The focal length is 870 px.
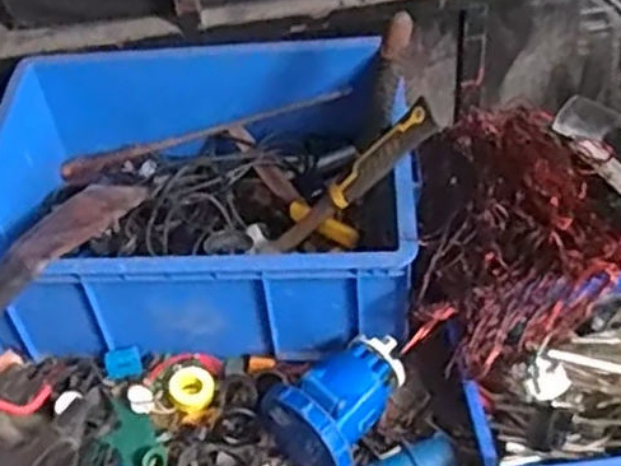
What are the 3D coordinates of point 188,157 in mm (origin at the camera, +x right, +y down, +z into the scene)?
(-158, -98, 1118)

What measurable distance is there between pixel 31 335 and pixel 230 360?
0.216 m

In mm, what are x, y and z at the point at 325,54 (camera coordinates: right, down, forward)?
(18, -225, 1085)

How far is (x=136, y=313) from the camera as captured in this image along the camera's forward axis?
92.3 centimetres

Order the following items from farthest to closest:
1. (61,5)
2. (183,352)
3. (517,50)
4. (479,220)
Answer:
1. (517,50)
2. (61,5)
3. (183,352)
4. (479,220)

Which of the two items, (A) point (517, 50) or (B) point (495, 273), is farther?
(A) point (517, 50)

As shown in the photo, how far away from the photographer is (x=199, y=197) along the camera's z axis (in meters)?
1.035

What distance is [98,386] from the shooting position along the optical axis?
914 mm

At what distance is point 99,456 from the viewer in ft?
2.891

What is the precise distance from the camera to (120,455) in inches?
34.94

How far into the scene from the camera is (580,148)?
2.936ft

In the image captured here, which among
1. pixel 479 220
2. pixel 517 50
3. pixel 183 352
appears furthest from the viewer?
pixel 517 50

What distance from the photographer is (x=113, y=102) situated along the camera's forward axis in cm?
114.1

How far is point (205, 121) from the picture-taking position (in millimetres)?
1138

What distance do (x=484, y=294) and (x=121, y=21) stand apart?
23.64 inches

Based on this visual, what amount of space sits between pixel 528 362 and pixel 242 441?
11.67 inches

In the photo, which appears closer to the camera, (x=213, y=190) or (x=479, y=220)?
(x=479, y=220)

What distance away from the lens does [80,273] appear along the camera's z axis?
0.841 meters

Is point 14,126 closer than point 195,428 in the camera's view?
No

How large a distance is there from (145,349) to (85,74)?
0.389 metres

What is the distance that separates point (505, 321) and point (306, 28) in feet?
1.567

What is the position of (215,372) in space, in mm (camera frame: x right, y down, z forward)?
(-103, 150, 937)

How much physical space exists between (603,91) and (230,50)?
731 mm
